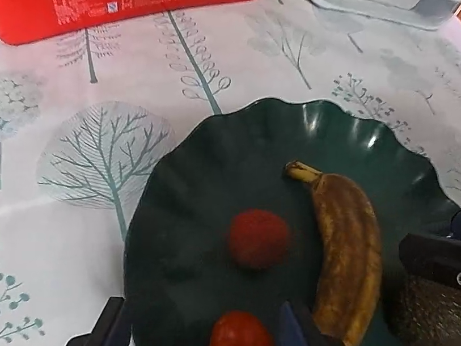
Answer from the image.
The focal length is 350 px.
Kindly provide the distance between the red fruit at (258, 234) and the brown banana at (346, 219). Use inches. 2.0
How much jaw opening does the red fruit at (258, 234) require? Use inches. 1.4
